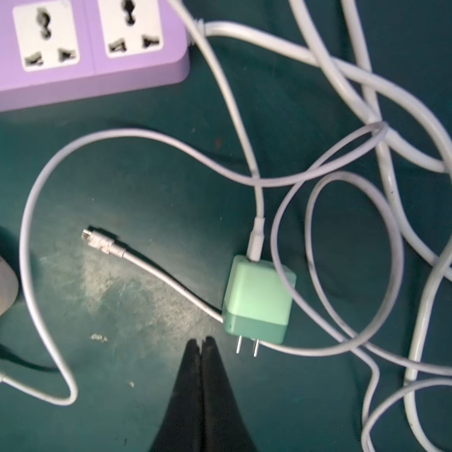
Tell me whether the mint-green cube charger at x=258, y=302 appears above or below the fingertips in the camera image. above
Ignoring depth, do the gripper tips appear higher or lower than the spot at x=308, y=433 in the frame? higher
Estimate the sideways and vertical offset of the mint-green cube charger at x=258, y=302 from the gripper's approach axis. 4.1 centimetres right / 3.8 centimetres down
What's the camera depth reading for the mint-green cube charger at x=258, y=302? 16.8 centimetres
